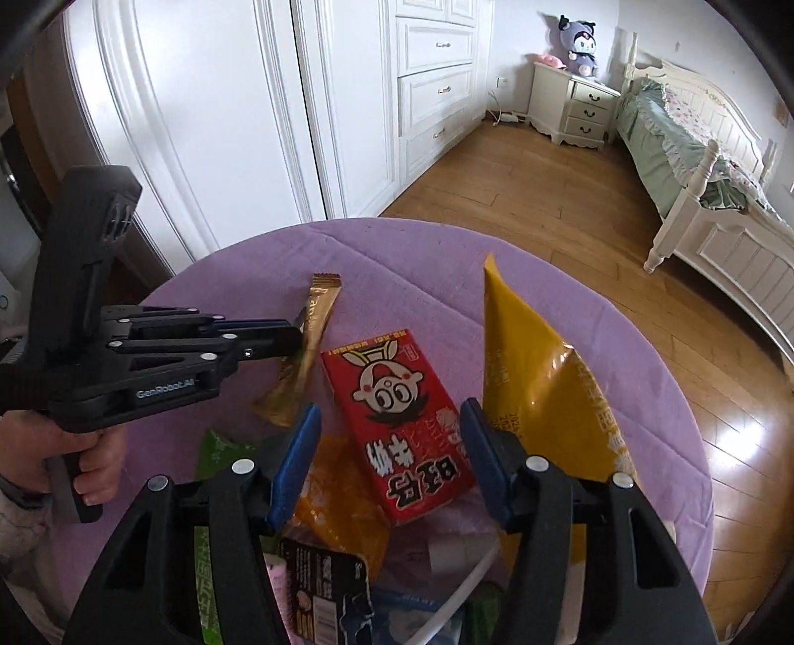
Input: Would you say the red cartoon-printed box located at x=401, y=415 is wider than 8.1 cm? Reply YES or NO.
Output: NO
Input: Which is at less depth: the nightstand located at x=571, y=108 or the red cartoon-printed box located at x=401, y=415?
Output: the red cartoon-printed box
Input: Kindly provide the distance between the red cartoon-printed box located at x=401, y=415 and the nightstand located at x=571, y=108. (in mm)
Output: 2510 mm
